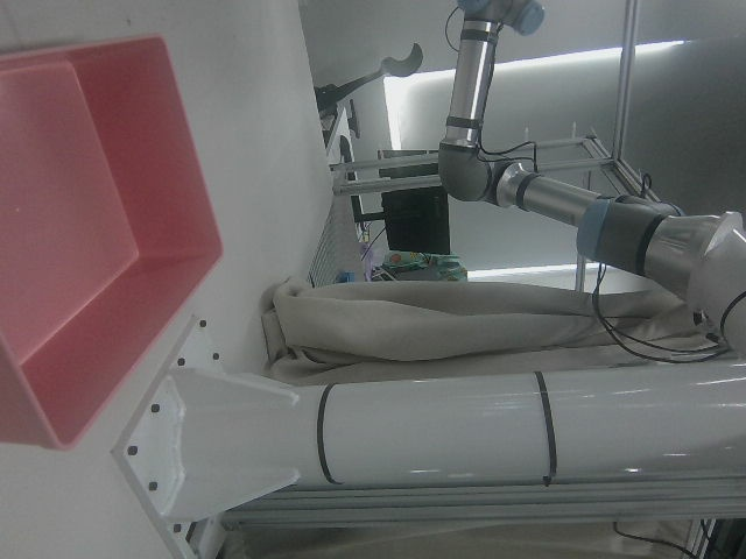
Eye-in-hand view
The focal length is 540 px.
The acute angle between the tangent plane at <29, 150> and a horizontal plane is 1°.
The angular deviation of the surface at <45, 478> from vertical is 90°.
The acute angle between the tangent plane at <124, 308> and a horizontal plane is 88°.
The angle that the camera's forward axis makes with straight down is 82°.
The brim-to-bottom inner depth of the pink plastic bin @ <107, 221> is 10 centimeters.
